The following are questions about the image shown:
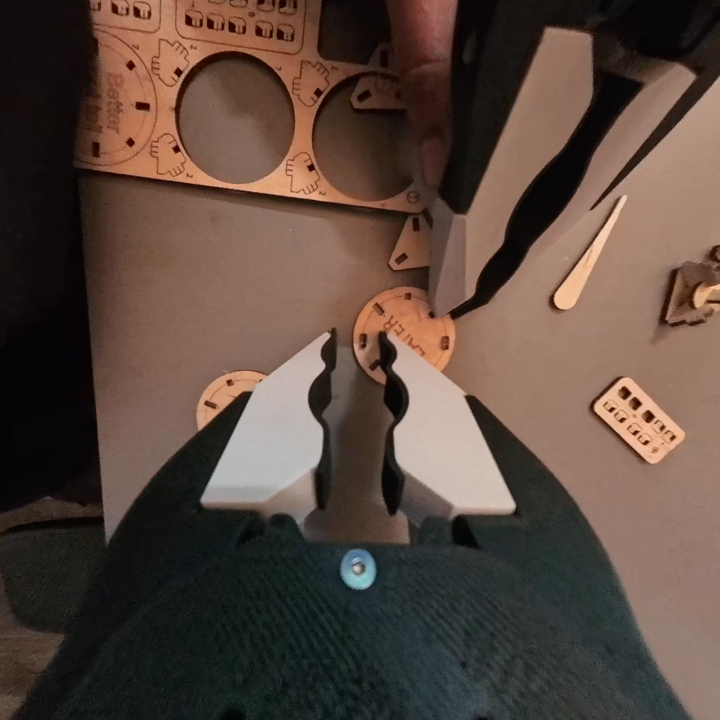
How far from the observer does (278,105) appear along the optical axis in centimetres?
13.7

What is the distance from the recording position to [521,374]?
0.534ft

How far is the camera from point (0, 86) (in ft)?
0.342

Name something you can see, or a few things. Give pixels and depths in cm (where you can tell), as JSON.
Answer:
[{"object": "laser-cut wooden sheet", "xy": [241, 183], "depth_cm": 14.2}, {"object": "disc", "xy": [405, 331]}]

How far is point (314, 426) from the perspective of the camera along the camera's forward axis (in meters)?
0.081

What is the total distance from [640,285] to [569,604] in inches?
6.81

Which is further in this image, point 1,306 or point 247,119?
point 247,119

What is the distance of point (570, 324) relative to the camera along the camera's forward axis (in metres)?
0.159

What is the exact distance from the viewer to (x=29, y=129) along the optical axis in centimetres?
11.2

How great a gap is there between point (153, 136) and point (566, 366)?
230 millimetres

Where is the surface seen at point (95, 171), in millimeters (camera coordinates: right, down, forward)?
(-122, -87, 140)

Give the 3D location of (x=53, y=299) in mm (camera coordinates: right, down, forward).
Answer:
(-131, -26, 129)

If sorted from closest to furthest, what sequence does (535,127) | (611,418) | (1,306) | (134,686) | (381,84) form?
1. (134,686)
2. (535,127)
3. (1,306)
4. (381,84)
5. (611,418)

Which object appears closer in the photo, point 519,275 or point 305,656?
point 305,656

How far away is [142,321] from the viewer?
0.498ft

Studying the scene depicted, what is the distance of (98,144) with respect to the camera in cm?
13.5

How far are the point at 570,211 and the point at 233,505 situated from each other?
13.8 cm

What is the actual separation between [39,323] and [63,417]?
0.057 m
